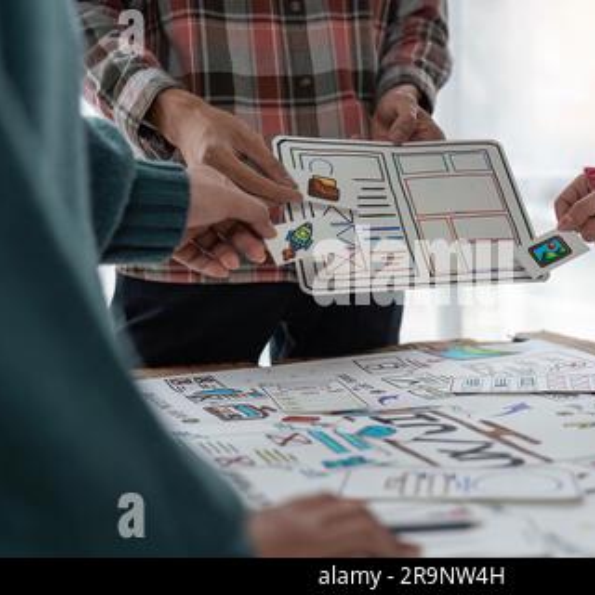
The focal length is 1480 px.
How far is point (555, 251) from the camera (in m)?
1.705
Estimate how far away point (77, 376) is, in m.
0.980
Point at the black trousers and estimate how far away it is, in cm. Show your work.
Pixel: (242, 324)
Edge pixels: (116, 317), (398, 328)
Span in the image = sqrt((398 - 116)**2 + (328 - 317)**2) = 282 px
Physical span ~ 35.0 cm
Distance from the camera = focal length * physical span / span in the image = 1480 * 35.0 / 282 = 183.7 cm
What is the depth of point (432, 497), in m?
1.237
